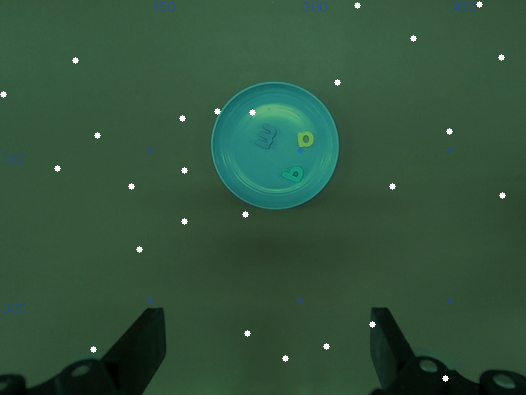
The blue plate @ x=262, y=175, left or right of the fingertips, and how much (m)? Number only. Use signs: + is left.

0.036

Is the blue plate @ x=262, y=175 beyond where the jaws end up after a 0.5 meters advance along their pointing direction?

No.

